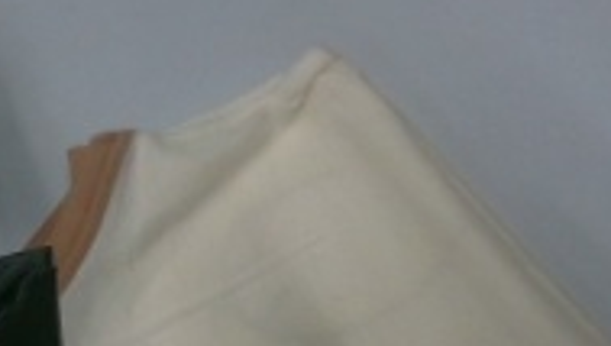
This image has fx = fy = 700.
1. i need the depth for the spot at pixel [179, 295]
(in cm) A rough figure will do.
20cm.
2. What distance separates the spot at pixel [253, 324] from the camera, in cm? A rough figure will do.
19cm.
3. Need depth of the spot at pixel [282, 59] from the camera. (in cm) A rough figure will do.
25cm.
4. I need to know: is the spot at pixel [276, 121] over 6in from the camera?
Yep.
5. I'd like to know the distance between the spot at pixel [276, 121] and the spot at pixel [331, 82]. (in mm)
24mm.
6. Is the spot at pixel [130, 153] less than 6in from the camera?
Nope.
